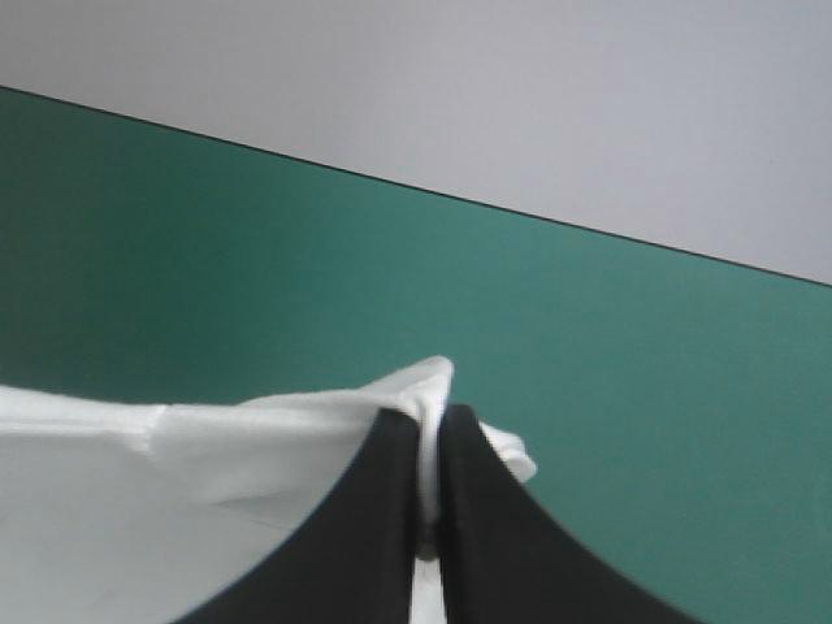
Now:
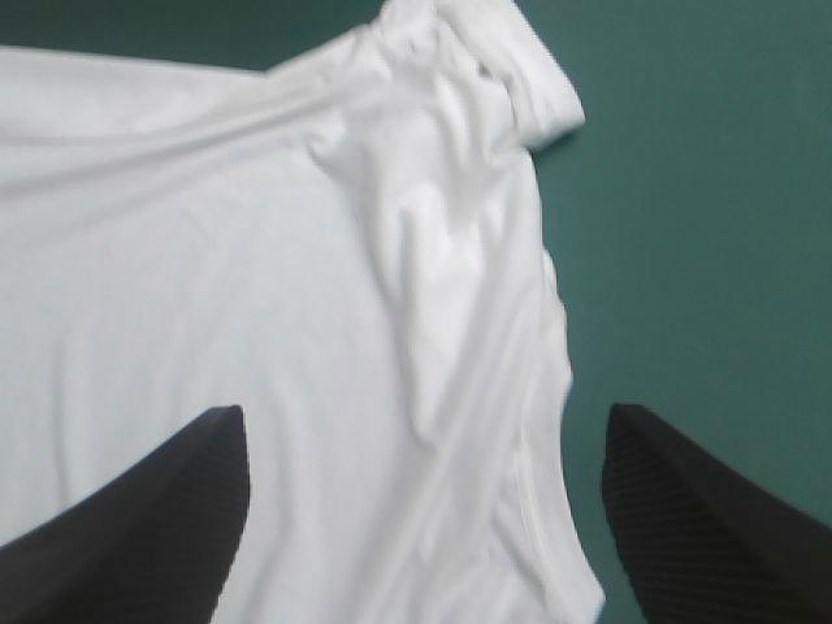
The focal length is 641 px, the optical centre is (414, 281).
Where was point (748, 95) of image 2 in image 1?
[731, 472]
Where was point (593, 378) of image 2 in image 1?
out of view
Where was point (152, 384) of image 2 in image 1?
out of view
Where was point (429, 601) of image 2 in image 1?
out of view
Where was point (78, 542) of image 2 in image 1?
on the gripper
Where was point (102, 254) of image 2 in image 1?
out of view
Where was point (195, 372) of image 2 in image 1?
out of view
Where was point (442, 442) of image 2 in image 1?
out of view
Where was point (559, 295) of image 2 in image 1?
out of view
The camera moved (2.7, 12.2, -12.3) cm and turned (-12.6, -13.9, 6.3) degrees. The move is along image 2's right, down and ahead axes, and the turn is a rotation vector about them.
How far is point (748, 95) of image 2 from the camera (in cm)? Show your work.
Match in image 1: (731, 472)
Lens distortion: small
Corrected for the turn = (731, 472) rotated by (12.6, 13.9, -6.3) degrees = (953, 296)
Disparity in x = 953 - 748 = 205 px
Pixels from centre = 953 - 414 = 539 px
Depth = (focal length · move right - pixels from centre · move ahead) / disparity = (641 · 2.7 - 539 · (-12.3)) / 205 = (1730.7 - (-6629.7)) / 205 = 8360.4 / 205 = 40.8 cm
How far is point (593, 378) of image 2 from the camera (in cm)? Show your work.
Match in image 1: out of view, so can't triangulate
Depth ≈ 37.4 cm
